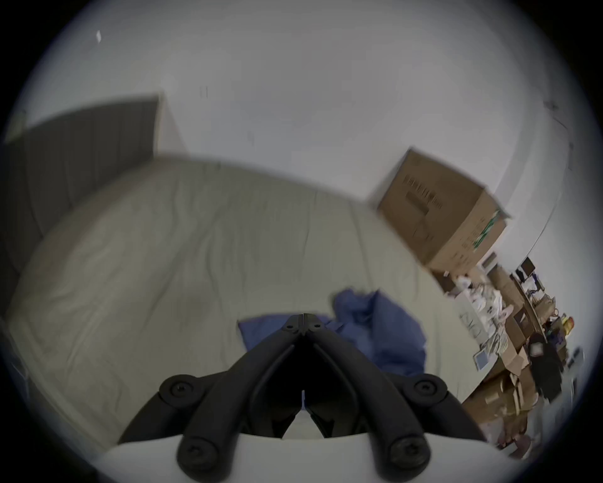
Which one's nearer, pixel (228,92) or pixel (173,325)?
Looks like pixel (173,325).
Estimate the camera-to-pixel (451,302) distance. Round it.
63cm from the camera.
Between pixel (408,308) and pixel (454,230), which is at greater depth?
I'd go with pixel (454,230).
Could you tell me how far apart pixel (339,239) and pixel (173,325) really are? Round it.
Estimated: 54cm.
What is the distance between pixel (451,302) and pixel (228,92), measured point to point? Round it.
I get 152cm.
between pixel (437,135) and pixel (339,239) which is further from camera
Pixel (437,135) is further away.
